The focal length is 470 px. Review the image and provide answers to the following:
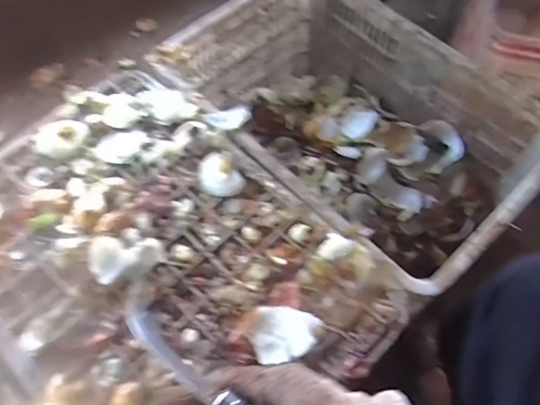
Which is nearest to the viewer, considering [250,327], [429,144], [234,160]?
[250,327]

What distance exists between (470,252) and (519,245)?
1.356ft

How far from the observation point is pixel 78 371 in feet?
1.582

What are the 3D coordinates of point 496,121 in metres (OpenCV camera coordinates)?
(0.355, -0.127, 0.732)

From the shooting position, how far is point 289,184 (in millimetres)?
608

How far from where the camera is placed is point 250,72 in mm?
919

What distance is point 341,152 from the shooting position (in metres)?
0.783

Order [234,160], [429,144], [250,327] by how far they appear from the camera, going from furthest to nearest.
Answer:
[429,144] → [234,160] → [250,327]

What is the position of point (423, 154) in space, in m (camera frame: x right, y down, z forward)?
(0.262, -0.081, 0.798)

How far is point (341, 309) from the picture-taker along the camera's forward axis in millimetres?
501

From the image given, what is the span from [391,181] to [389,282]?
1.030 feet

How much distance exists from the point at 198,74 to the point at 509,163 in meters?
0.533

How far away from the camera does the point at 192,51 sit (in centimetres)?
77.4

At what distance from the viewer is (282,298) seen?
0.513m

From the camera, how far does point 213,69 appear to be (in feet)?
2.747

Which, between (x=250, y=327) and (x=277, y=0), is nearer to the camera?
(x=250, y=327)

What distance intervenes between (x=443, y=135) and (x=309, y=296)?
0.445 meters

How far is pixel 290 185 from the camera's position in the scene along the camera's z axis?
23.93 inches

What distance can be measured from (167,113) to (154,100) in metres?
0.033

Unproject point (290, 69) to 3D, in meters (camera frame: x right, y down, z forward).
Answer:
(0.045, -0.290, 1.042)

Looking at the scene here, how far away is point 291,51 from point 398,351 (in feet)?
2.121

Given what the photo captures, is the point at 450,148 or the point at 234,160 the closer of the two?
the point at 234,160
